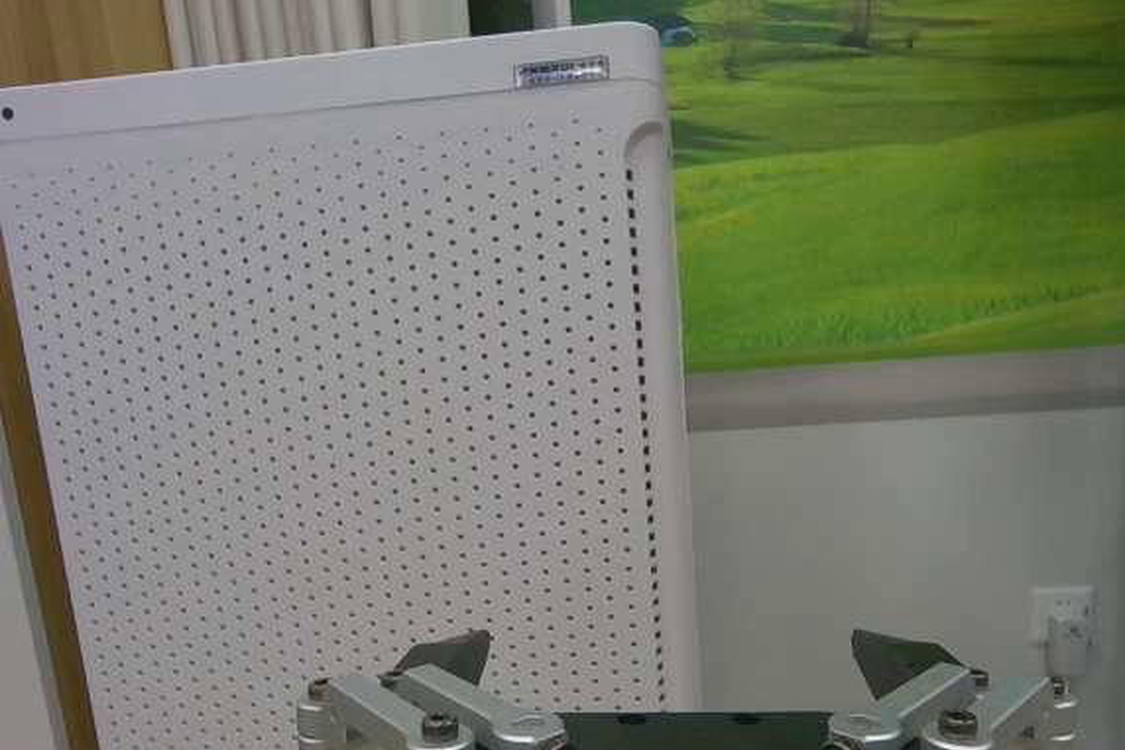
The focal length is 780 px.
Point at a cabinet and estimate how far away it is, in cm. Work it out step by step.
Position in the image: (335, 475)
Edge pixels: (58, 520), (686, 454)
Apparent size = √((686 - 58)² + (520 - 454)²) = 631 px
Actual size ≈ 54.4 cm
Depth = focal length · actual size / apparent size = 780 · 54.4 / 631 = 67.2 cm
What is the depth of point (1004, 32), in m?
0.991
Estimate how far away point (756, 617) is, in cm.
117.1
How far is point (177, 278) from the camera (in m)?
0.615
